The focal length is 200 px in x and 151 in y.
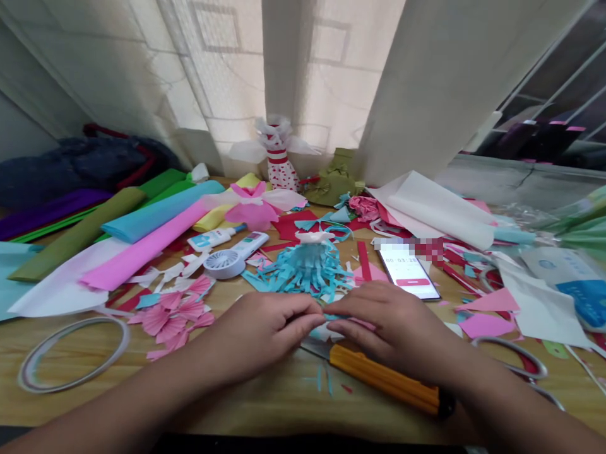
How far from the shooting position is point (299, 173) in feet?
1.870

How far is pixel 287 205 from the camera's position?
0.412 metres

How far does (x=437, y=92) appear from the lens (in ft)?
1.106

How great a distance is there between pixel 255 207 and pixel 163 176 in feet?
1.035

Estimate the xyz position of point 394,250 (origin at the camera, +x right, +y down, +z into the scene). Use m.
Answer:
(0.196, 0.066, 0.408)

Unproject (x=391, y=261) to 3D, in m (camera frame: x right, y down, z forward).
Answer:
(0.171, 0.090, 0.371)

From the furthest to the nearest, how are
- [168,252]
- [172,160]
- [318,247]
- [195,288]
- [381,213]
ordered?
[172,160] → [381,213] → [168,252] → [195,288] → [318,247]

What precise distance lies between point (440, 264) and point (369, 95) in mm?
478

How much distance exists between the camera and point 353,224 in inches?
18.52

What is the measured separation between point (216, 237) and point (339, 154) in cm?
36.8

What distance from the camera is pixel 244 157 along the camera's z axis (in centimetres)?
47.4

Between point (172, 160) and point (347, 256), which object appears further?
point (172, 160)

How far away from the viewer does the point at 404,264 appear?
0.365 m

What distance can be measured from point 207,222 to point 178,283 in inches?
6.03

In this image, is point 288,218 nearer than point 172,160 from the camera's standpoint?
Yes

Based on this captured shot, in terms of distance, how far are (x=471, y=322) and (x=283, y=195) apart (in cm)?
41.9

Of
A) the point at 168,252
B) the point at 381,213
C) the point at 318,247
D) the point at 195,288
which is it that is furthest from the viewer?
the point at 381,213

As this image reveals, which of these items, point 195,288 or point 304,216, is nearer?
point 195,288

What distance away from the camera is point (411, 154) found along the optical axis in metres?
0.462

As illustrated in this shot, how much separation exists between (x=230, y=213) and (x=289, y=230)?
0.416ft

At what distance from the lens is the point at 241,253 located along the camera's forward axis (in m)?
0.340

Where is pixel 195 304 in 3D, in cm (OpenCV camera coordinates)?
(-14.8, 14.4, 29.1)

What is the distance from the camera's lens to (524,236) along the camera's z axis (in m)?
0.404
